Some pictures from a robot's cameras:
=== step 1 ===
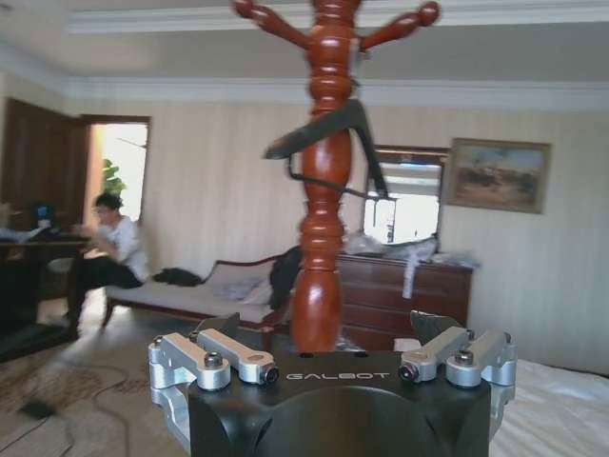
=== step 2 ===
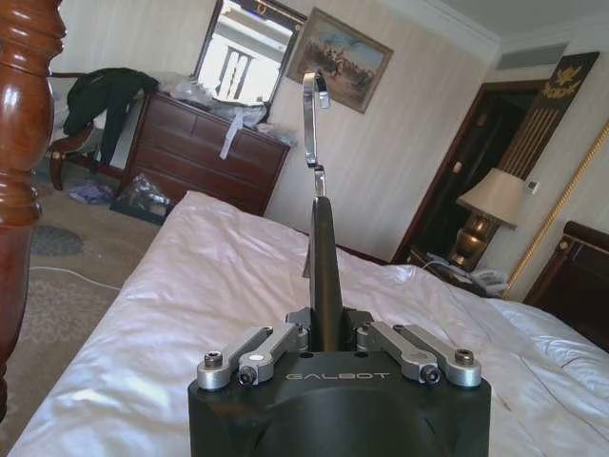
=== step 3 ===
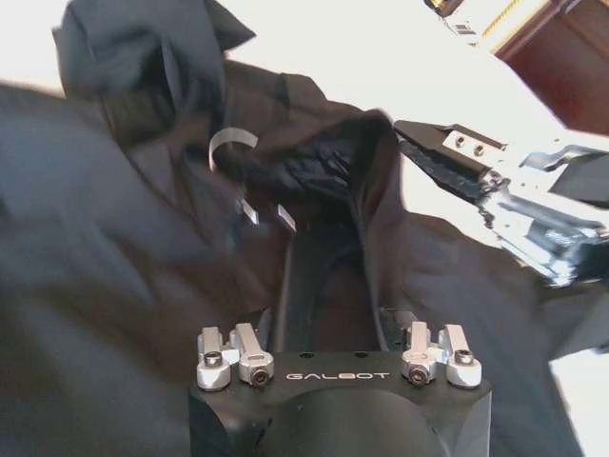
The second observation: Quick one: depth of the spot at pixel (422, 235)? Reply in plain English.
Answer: Along the camera's viewing axis, the spot at pixel (422, 235) is 3.97 meters out.
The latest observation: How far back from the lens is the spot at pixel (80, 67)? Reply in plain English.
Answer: Looking through the camera, the spot at pixel (80, 67) is about 0.28 meters away.
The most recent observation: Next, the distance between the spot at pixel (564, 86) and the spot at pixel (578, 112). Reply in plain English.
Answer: The straight-line distance between the spot at pixel (564, 86) and the spot at pixel (578, 112) is 0.16 meters.
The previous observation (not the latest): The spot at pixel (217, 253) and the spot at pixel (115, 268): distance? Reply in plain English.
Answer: The spot at pixel (217, 253) and the spot at pixel (115, 268) sit about 1.11 meters from each other.
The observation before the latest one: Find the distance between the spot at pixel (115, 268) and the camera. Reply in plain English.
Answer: Looking through the camera, the spot at pixel (115, 268) is about 2.02 meters away.
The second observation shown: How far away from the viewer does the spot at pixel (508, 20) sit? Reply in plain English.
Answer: The camera is separated from the spot at pixel (508, 20) by 3.13 meters.
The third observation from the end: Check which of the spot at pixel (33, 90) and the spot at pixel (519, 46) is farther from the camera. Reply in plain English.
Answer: Seen from the camera, of the spot at pixel (33, 90) and the spot at pixel (519, 46) the further one is the spot at pixel (33, 90).
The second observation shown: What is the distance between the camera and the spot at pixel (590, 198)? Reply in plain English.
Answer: Judging by eye, the spot at pixel (590, 198) is 2.21 meters from the camera.
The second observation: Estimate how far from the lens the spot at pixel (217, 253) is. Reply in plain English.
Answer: The scene depth at the spot at pixel (217, 253) is 1.20 meters.
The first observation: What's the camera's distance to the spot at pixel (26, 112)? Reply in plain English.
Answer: Measured from the camera, the spot at pixel (26, 112) is 3.70 meters away.
